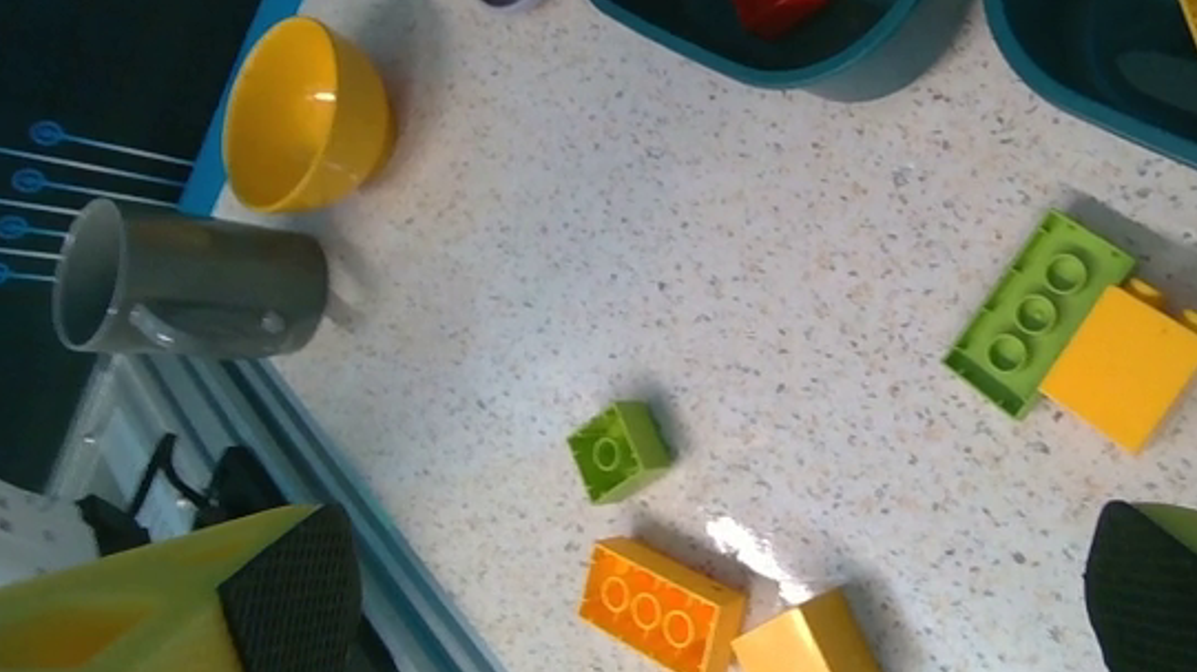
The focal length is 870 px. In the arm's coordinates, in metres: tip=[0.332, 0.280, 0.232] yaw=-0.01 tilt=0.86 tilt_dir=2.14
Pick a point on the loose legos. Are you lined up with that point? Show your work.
Loose legos: at (1027, 317)
Going straight down, the gripper lands at: (1097, 464)
Offset right in the picture ~ -0.015 m
Offset up in the picture ~ 0.048 m
Picture right, in the arm's axes = (cos(yaw), sin(yaw)) = (cos(-0.01), sin(-0.01)) = (1.000, -0.010)
Picture up, in the arm's axes = (-sin(yaw), cos(yaw)) = (0.010, 1.000)
Move = offset right * picture right + offset up * picture up = -0.015 * (1.000, -0.010) + 0.048 * (0.010, 1.000) = (-0.015, 0.048) m
Goal = tip + move = (0.332, 0.280) + (-0.015, 0.048) = (0.317, 0.328) m
Length of the move = sqrt((-0.015)**2 + 0.048**2) = 0.050 m
Lined up (within 0.02 m)? 0.050 >= 0.02, so no
